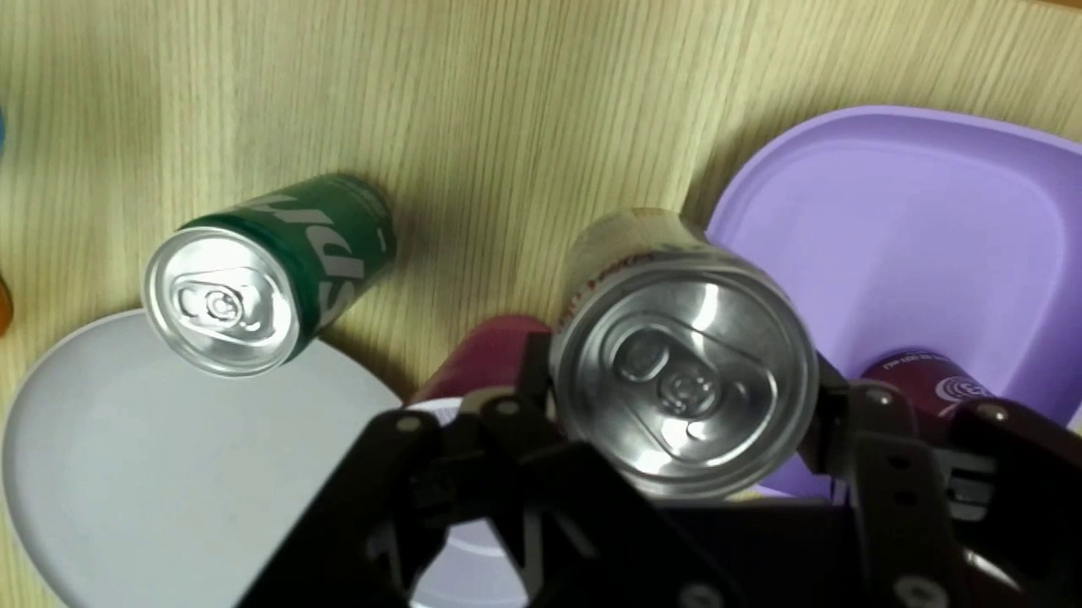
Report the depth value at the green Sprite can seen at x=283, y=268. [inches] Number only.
7.8
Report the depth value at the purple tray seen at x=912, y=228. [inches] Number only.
11.2
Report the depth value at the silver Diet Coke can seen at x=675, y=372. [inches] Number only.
5.1
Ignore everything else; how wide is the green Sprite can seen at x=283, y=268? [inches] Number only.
2.2
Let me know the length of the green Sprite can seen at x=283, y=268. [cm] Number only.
10.4
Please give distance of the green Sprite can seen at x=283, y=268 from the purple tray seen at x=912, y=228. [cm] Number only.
26.7
